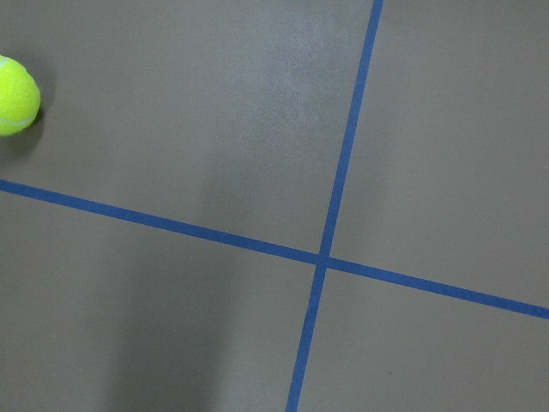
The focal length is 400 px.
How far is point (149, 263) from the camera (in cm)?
36.0
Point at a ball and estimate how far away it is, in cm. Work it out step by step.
Location: (20, 93)
Edges: (20, 64), (20, 130)
Apparent span = 130 - 64 = 66 px
True span: about 5.4 cm
Distance = focal length * true span / apparent span = 400 * 5.4 / 66 = 32.7 cm
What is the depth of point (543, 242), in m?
0.390
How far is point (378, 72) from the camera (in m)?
0.405
